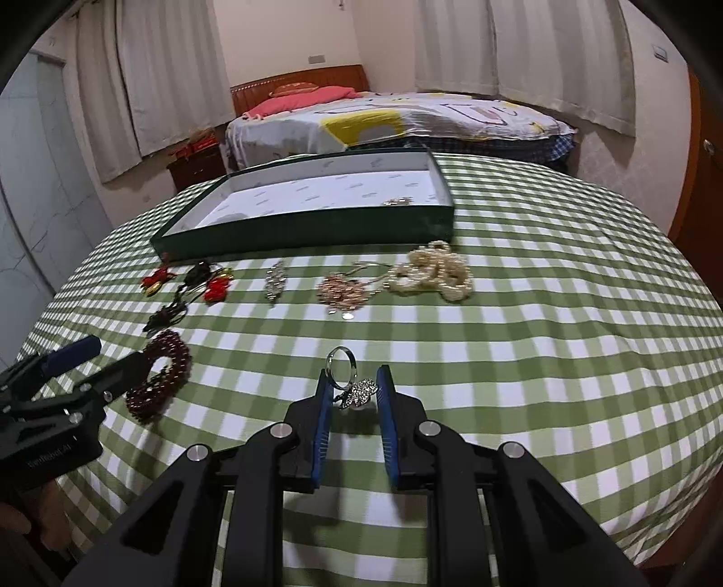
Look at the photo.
1. Q: distance between the surface at (293, 88) and the green tray at (307, 230), in meters? Answer in JSON.
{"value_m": 2.344}
2. So which is further, the surface at (225, 160) or the green tray at (307, 230)? Answer in JSON.
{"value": "surface at (225, 160)"}
3. Check which of the surface at (334, 232) and the surface at (550, 399) is farther from the camera. Answer in JSON.
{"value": "surface at (334, 232)"}
4. How far into the scene is the surface at (293, 88), counting from the camera, in meters? Answer in JSON.
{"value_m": 1.711}
5. Is the gap between the camera and the surface at (401, 185) smaller than 0.5 meters? Answer in JSON.
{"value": true}
6. how far apart the surface at (225, 160) and the surface at (550, 399)
I need it in meters. Answer in JSON.
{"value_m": 2.742}
